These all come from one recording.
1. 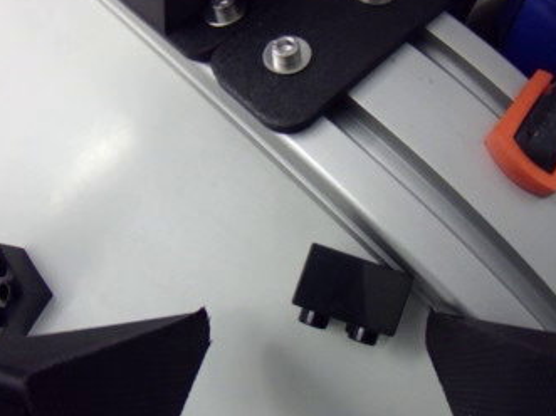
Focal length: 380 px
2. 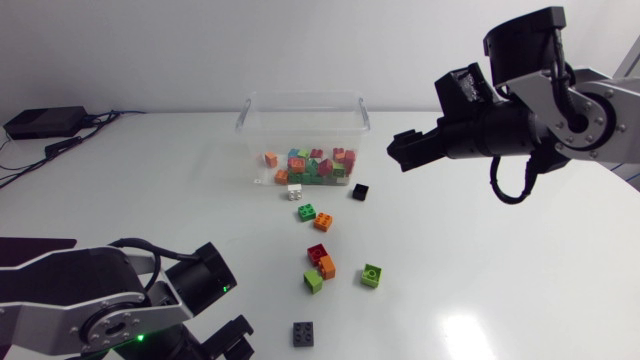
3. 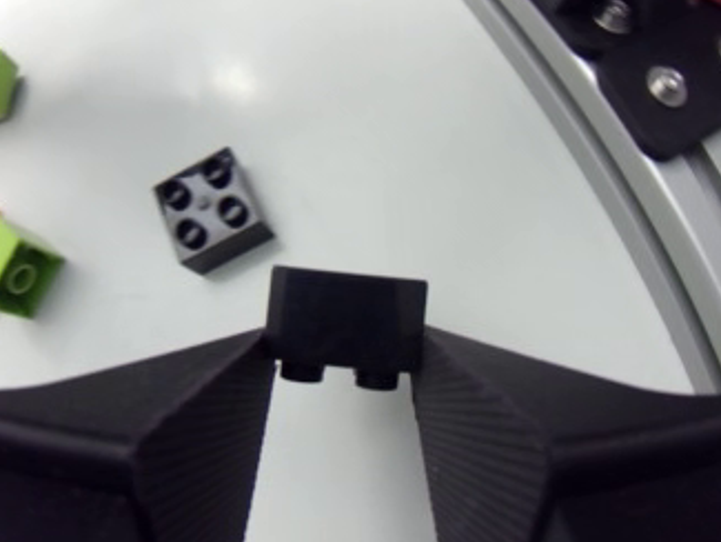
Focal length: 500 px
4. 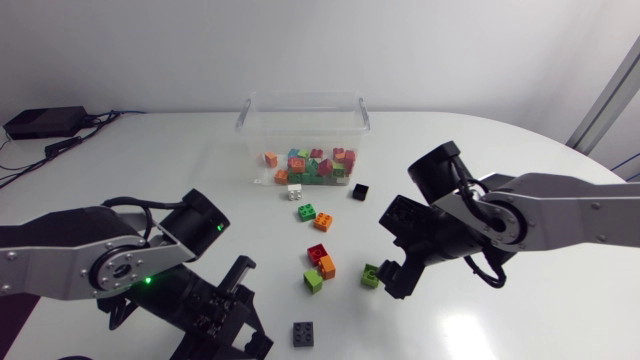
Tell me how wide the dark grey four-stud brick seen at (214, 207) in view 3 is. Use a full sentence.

For the dark grey four-stud brick seen at (214, 207) in view 3, the width is 32mm.

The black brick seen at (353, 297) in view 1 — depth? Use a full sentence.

The range from the camera to the black brick seen at (353, 297) in view 1 is 110mm.

